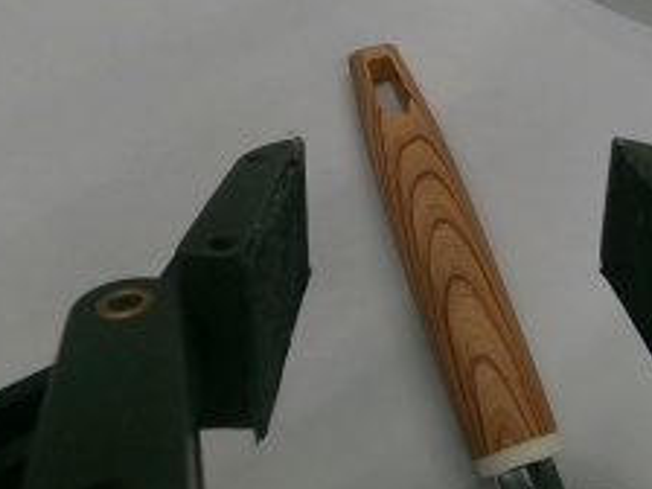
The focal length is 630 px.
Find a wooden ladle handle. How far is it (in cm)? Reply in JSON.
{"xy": [449, 251], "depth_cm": 15.4}
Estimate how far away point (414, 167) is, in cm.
16.5
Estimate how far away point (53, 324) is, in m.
0.162
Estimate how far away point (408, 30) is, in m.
0.208
